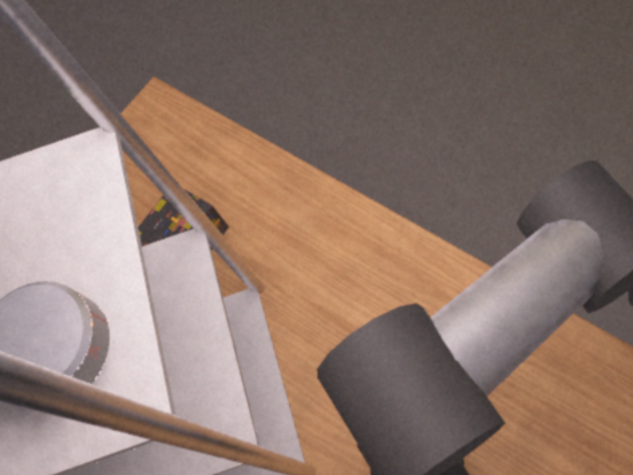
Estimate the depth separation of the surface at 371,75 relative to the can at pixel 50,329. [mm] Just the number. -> 1448
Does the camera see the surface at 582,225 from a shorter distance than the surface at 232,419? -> Yes
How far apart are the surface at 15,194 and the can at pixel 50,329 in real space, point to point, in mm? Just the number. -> 150
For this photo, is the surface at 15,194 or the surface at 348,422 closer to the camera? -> surface at 348,422
